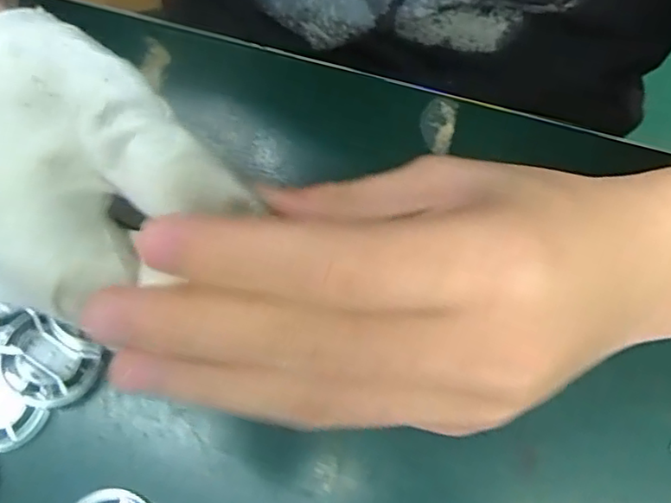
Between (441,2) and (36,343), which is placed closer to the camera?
(36,343)

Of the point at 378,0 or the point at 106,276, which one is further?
the point at 378,0

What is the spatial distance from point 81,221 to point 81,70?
0.142 feet

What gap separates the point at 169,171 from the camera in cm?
15.5

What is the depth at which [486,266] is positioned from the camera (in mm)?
130

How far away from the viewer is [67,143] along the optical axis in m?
0.15

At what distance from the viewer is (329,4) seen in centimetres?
32.2

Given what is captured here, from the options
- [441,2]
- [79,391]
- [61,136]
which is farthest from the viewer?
[441,2]

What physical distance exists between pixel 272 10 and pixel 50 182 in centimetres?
23.0

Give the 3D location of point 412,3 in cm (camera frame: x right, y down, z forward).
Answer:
(3.9, -12.9, 29.8)

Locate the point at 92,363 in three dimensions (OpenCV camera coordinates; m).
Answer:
(-0.099, 0.044, 0.240)

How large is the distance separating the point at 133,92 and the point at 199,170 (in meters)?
0.03

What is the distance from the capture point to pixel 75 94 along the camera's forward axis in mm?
155

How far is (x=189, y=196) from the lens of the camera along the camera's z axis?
0.15 m

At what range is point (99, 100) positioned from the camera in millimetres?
155

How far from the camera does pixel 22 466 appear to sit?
0.24 metres

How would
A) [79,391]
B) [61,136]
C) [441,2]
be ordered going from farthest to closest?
[441,2]
[79,391]
[61,136]

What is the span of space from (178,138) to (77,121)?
0.03 meters

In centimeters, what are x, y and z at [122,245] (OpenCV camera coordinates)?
(-5.9, -0.2, 16.1)

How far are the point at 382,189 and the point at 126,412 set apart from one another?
0.15 m

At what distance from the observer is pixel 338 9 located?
0.32 metres
